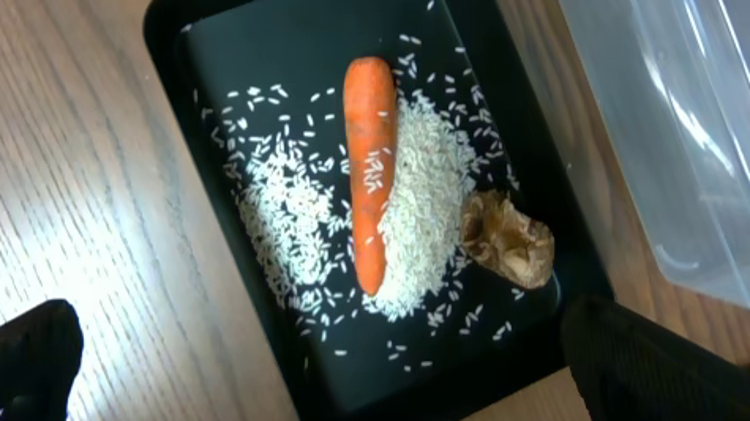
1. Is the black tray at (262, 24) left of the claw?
yes
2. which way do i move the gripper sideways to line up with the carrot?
right
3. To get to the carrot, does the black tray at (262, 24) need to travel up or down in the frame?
down
